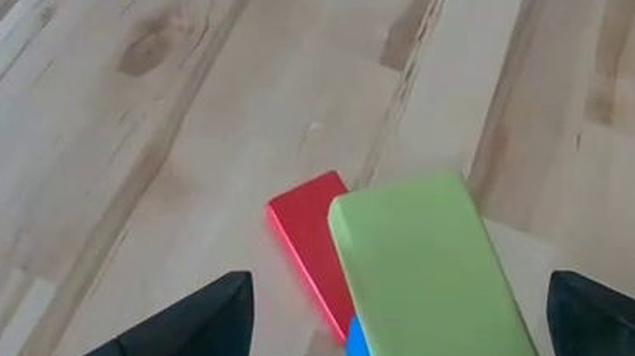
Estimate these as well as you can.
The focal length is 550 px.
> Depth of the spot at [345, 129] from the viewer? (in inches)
Approximately 9.6 inches.
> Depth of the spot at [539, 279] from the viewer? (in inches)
Approximately 8.6 inches.
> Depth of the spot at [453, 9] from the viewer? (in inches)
Approximately 10.9 inches.
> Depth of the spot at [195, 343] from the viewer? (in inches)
Approximately 2.9 inches.
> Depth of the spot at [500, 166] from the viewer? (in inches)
Approximately 9.5 inches.
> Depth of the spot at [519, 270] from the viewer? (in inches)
Approximately 8.6 inches.
